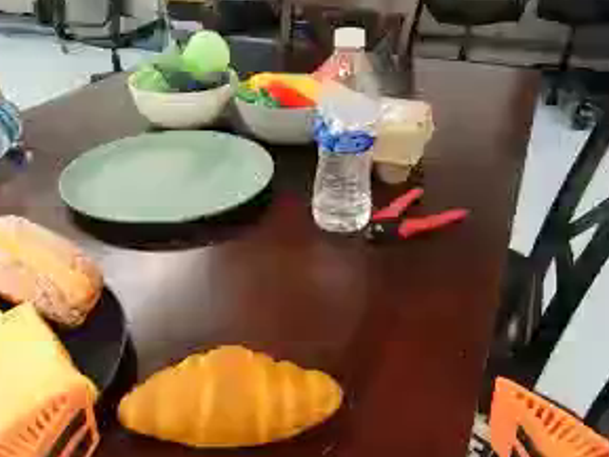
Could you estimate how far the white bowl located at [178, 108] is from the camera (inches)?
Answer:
It's about 29.3 in away.
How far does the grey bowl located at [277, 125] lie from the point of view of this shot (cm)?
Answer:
I'd say 69.4 cm.
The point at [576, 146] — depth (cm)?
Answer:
I'd say 271.7 cm.
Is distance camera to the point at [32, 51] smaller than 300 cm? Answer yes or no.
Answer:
No
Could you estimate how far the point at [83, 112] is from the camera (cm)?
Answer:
Estimated at 84.7 cm.
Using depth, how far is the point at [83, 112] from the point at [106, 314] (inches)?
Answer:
About 21.8 in.
